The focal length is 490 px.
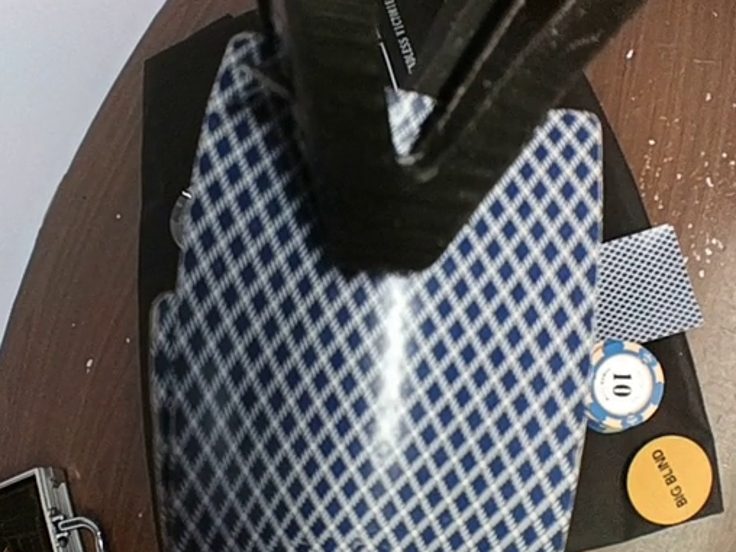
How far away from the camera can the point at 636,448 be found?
0.741 feet

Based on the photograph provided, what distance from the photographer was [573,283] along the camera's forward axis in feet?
0.21

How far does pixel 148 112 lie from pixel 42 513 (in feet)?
1.25

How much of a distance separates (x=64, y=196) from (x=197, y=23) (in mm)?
236

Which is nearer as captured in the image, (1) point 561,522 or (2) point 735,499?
(1) point 561,522

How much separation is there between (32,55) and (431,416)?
1.816 feet

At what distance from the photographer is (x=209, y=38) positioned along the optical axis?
41.9 cm

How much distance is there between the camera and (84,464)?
35.7 cm

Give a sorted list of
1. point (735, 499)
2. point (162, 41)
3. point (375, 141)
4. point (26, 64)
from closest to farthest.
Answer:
point (375, 141)
point (735, 499)
point (26, 64)
point (162, 41)

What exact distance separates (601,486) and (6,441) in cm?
55.2

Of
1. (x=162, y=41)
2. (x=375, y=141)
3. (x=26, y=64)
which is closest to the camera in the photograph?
(x=375, y=141)

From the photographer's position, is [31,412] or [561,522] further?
[31,412]

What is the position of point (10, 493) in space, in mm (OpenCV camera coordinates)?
(-348, 205, 352)

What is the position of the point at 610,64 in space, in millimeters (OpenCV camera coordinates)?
(170, -152, 294)

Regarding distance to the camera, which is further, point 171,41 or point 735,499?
point 171,41

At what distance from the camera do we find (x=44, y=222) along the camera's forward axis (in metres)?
0.47

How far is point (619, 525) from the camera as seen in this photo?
0.21 m

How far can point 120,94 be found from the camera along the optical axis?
474 millimetres

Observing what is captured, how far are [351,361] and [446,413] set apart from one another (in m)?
0.01

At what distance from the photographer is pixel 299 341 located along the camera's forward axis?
61 mm

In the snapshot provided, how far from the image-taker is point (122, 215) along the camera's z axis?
1.353 feet

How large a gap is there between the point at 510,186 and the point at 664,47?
33.2 centimetres

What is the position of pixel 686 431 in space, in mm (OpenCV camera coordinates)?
(172, 83, 216)
